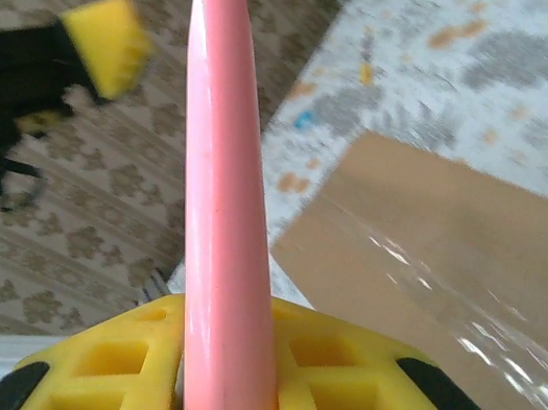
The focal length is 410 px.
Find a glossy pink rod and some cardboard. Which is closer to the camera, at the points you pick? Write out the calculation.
Glossy pink rod: pixel (229, 339), depth ≈ 5.1 cm
Cardboard: pixel (475, 227), depth ≈ 22.9 cm
Depths: 5.1 < 22.9
Closer to the camera: glossy pink rod
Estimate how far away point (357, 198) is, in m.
0.306
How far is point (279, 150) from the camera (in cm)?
73.0
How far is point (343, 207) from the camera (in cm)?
31.1
